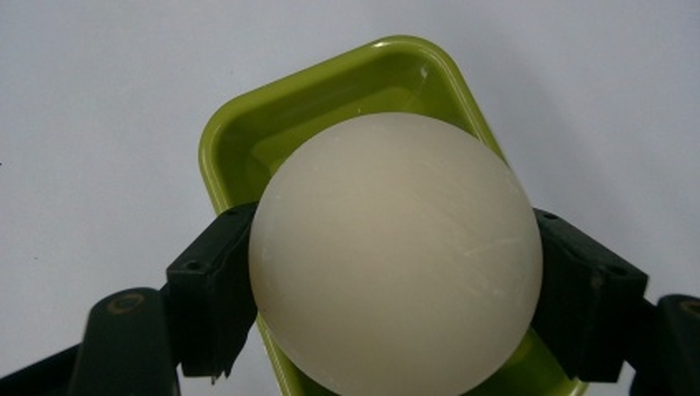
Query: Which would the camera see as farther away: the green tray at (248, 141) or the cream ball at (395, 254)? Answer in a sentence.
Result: The more distant is the green tray.
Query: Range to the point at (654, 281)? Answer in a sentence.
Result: It's 14.0 cm away.
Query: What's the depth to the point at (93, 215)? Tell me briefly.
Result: Close to 15.3 cm.
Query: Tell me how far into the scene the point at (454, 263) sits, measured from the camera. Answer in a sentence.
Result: The camera is 6.9 cm from the point at (454, 263).
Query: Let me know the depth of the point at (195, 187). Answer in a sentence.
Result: I'd estimate 15.3 cm.
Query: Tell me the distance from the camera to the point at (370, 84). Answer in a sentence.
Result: The depth is 13.5 cm.
